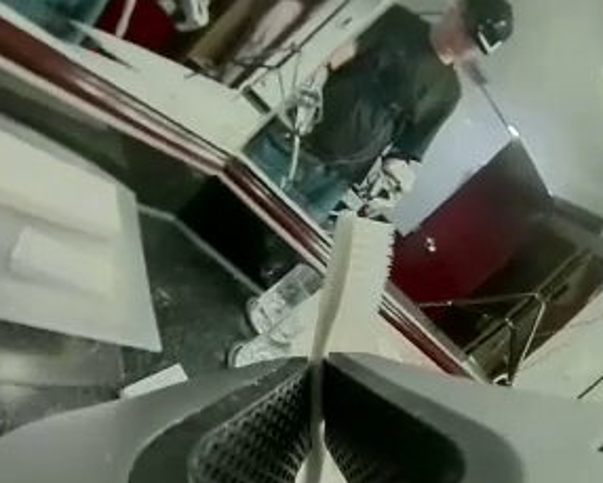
Q: need distance the white toothbrush located at (351, 287) to the spot at (121, 214)
Roughly is fine.
A: 28 cm
Q: Camera-to-white toothbrush located at (351, 287) range? Roughly is fine.
A: 11 cm
Q: Next: the spot at (475, 199) or the spot at (119, 106), which is closer to the camera?
A: the spot at (119, 106)
Q: Is the distance from the camera to the spot at (66, 119) greater than the distance to the spot at (251, 220)? Yes or no?
A: no
Q: The spot at (595, 296): more than 310 cm from the lens or not? Yes or no?
A: no
Q: Could you tell me how far apart the spot at (251, 220) and the spot at (595, 296) really are? Roughly is fine.
A: 191 cm
Q: What's the range from the camera to the spot at (121, 214)? Roughly is fine.
A: 30 cm
Q: If I'm looking through this camera, how far away is the spot at (214, 136)? Roughly is fine.
A: 37 cm
